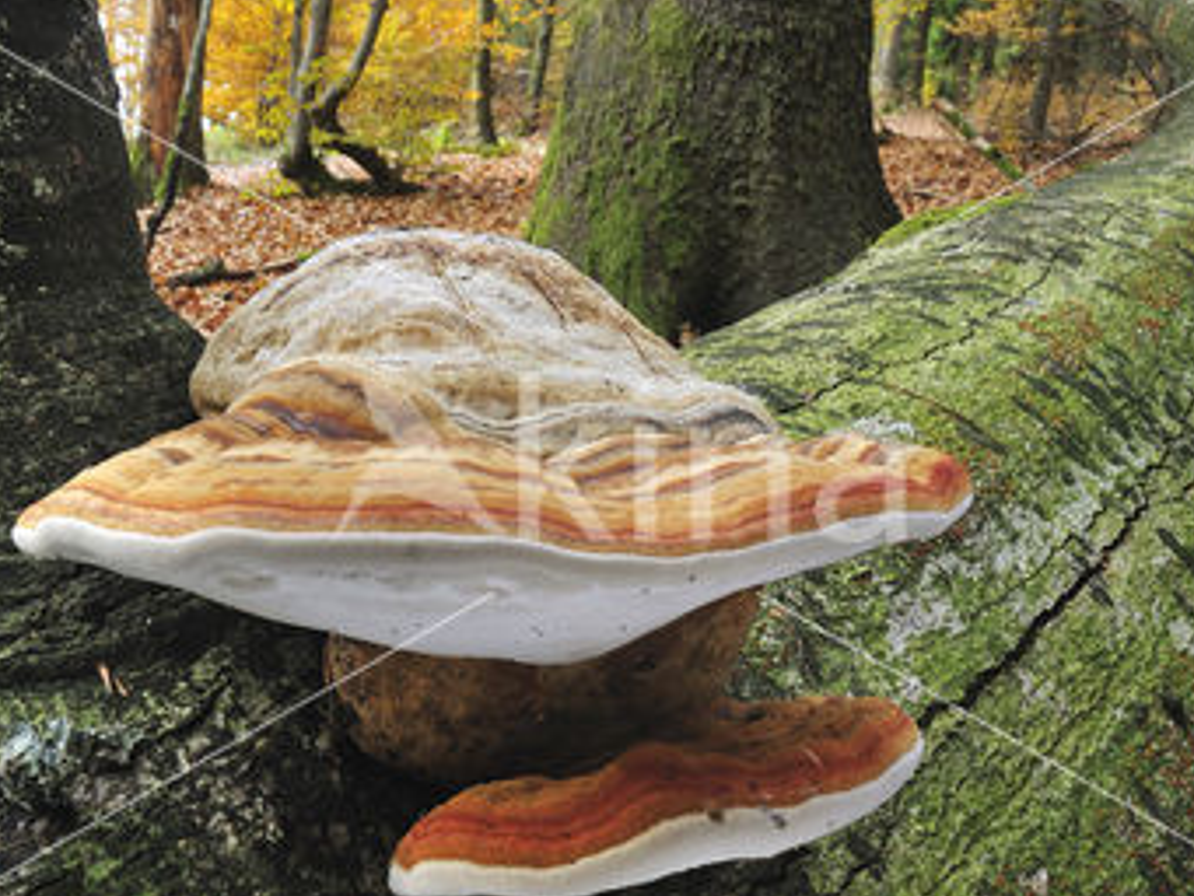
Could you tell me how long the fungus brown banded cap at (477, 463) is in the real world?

~241 millimeters

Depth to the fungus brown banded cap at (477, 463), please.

~315 millimeters

